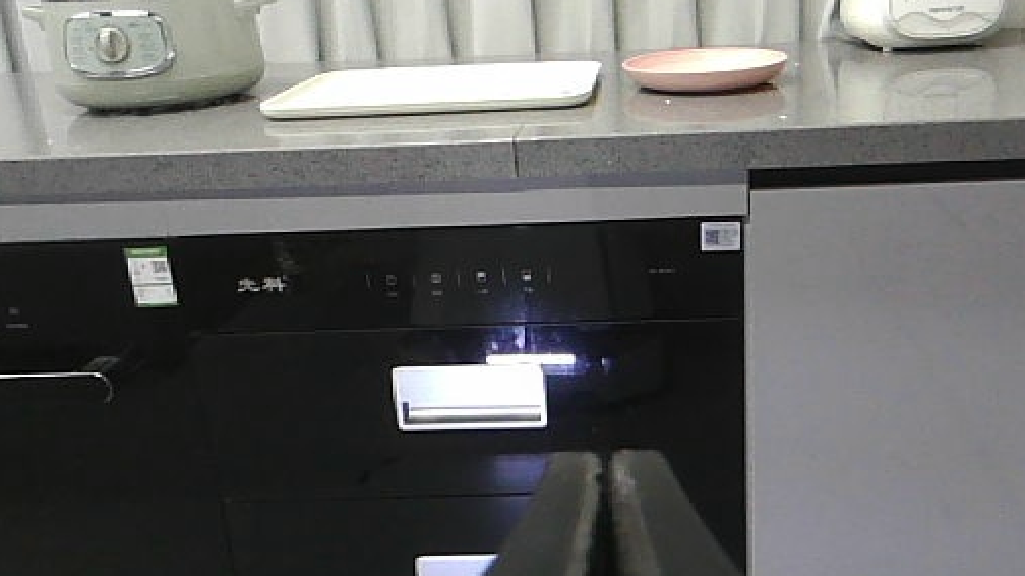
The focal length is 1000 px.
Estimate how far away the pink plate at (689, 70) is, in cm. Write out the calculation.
Actual size ≈ 17.8 cm
Edges: (625, 70), (779, 70)
Size in pixels = 779 - 625 = 154 px
Distance = focal length × actual size / size in pixels = 1000 × 17.8 / 154 = 115.6 cm
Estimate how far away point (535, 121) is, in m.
1.057
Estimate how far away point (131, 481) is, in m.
1.146
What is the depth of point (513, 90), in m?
1.201
